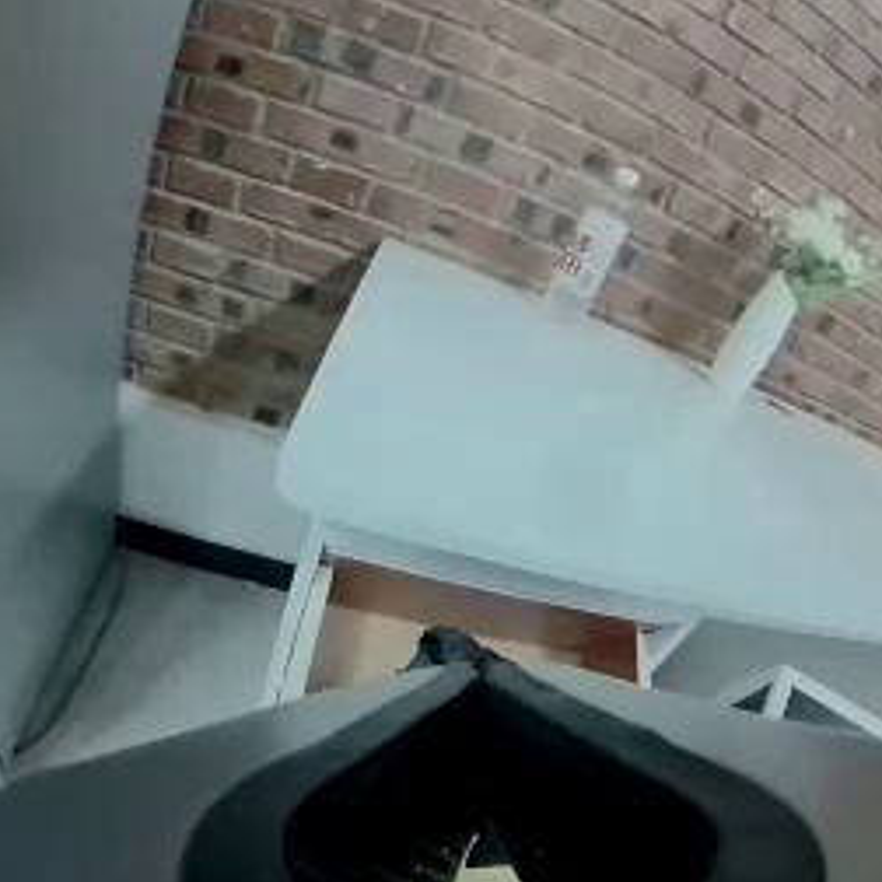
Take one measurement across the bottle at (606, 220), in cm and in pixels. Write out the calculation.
True span ≈ 20.2 cm
Edge pixels: (563, 308), (632, 170)
Span in pixels = √((632 - 563)² + (308 - 170)²) = 154 px
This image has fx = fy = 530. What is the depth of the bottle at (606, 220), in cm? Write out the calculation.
Distance from the camera = focal length × true span / span in pixels = 530 × 20.2 / 154 = 69.5 cm
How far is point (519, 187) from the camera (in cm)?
73.7
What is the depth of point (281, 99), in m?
0.646
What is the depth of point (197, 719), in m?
0.731
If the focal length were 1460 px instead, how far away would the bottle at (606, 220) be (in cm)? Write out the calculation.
Distance from the camera = focal length × true span / span in pixels = 1460 × 20.2 / 154 = 191.5 cm
